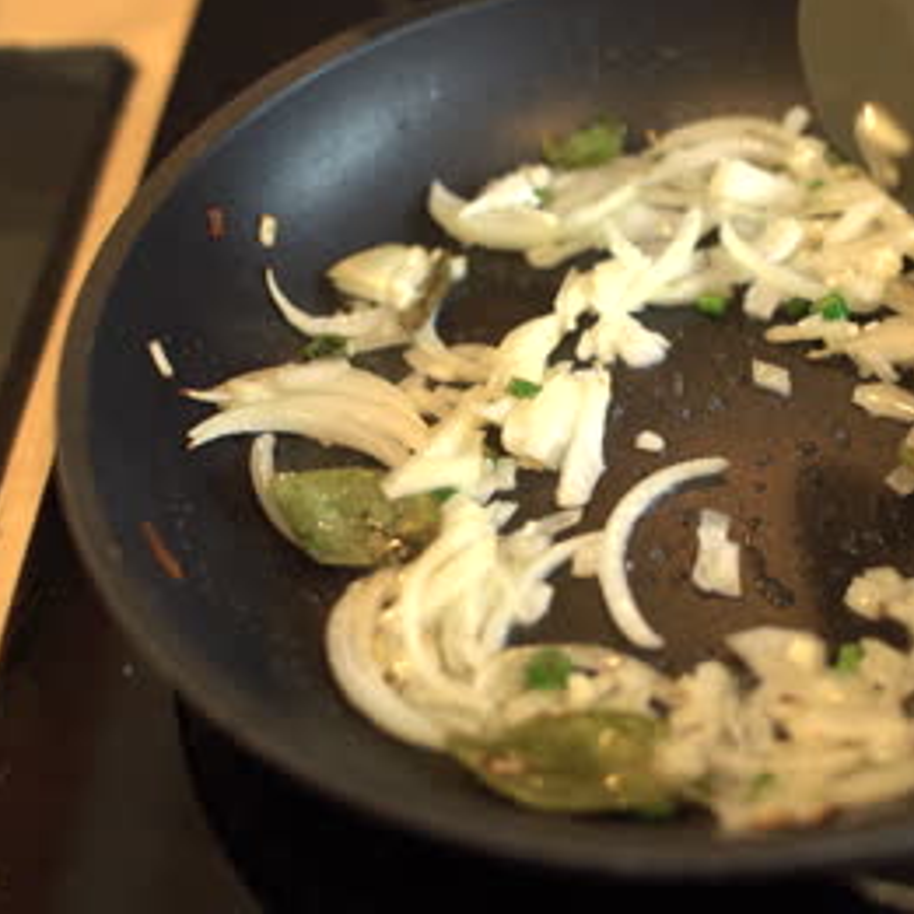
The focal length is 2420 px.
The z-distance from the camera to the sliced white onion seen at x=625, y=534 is 53.8 centimetres.
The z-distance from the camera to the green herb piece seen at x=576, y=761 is 47.5 centimetres.
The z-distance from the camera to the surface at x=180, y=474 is 53.8 centimetres.
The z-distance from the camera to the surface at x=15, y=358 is 60.1 centimetres.
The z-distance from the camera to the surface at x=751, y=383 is 58.0 centimetres.
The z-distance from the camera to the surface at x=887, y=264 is 59.5 centimetres.
